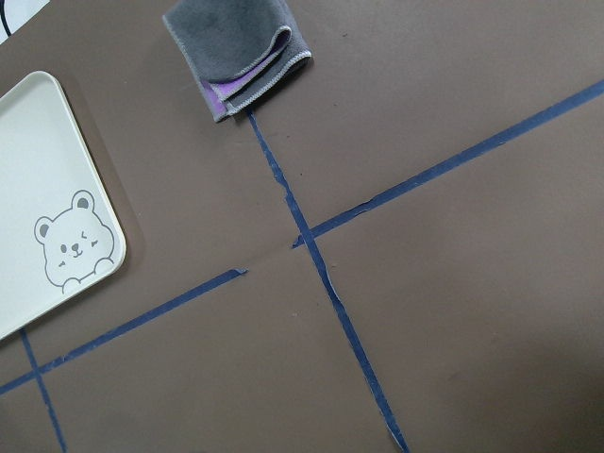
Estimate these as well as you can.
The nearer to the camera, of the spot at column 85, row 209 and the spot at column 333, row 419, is the spot at column 333, row 419.
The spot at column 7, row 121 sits 0.55 metres from the camera.
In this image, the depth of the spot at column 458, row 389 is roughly 0.38 metres.
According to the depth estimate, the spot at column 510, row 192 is 0.37 metres from the camera.
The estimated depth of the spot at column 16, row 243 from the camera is 0.55 metres.
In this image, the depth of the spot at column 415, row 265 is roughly 0.39 metres.
